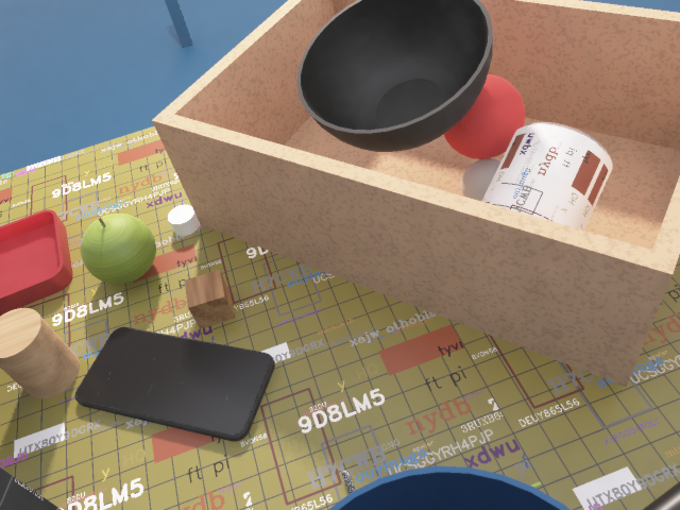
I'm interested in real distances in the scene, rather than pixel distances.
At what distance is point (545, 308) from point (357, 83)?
0.24 meters

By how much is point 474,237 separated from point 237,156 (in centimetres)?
18.8

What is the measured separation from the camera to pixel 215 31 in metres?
2.72

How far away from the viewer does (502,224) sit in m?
0.36

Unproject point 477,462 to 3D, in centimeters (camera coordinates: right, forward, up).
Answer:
(8.8, 38.9, -13.2)

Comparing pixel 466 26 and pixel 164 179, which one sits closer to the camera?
pixel 466 26

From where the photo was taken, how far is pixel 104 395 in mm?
454

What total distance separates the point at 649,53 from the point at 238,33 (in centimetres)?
243.3

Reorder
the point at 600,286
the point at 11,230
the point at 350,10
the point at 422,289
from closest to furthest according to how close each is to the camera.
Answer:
1. the point at 600,286
2. the point at 422,289
3. the point at 350,10
4. the point at 11,230

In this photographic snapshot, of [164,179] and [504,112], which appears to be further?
[164,179]

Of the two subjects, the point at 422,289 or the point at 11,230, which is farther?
the point at 11,230

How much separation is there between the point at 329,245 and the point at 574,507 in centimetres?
24.4

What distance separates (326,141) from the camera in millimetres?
620

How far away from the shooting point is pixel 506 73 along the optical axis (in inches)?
22.63

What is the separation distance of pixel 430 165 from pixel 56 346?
1.162 feet

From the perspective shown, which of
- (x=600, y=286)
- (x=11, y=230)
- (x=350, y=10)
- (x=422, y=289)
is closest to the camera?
(x=600, y=286)

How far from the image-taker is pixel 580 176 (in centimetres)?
41.3

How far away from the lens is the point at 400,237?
420mm

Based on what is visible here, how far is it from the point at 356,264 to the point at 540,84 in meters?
0.25

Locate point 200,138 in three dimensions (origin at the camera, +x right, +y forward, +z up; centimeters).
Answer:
(-10.6, 46.4, 8.8)

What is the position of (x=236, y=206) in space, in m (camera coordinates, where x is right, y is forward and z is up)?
(-0.087, 0.511, 0.040)

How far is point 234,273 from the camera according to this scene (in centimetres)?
52.6

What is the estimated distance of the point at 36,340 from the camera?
43.5 cm
